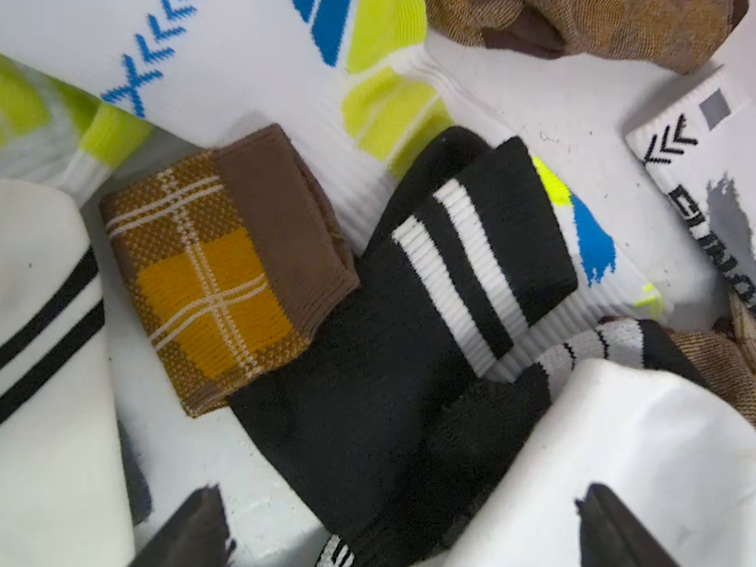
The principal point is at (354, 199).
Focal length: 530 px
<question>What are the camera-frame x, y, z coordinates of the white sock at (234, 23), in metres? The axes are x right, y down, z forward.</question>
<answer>(-0.052, -0.060, 0.186)</answer>
